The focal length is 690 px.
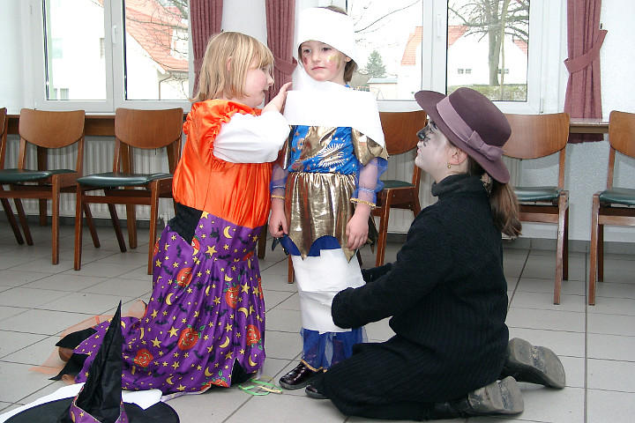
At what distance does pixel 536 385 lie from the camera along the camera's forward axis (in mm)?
2057

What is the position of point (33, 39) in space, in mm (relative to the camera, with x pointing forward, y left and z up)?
(5207, 2156, 1307)

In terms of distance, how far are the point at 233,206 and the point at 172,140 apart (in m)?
2.23

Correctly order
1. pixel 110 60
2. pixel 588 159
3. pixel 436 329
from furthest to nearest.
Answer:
pixel 110 60 > pixel 588 159 > pixel 436 329

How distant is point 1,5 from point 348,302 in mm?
4426

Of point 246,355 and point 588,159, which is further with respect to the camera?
point 588,159

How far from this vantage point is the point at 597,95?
3.94 m

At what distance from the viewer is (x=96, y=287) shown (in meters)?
3.28

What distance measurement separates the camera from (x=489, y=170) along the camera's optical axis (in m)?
1.74

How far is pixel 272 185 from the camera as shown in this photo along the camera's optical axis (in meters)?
2.10

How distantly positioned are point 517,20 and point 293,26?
4.62ft

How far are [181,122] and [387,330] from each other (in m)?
2.07

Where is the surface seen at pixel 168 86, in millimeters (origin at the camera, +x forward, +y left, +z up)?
(5012, 1090, 910)

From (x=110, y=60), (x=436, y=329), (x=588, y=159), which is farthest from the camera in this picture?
(x=110, y=60)

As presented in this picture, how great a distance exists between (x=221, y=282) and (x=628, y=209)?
209 cm

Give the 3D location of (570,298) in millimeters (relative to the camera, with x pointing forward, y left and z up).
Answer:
(3096, -1138, -391)

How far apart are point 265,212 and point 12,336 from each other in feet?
3.80

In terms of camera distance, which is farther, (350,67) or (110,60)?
(110,60)

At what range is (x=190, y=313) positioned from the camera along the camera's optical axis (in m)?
1.98

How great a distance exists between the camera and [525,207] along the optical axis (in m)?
3.26

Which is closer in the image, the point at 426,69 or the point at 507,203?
the point at 507,203

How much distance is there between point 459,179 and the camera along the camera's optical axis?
70.6 inches

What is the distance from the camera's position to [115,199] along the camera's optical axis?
3809 mm
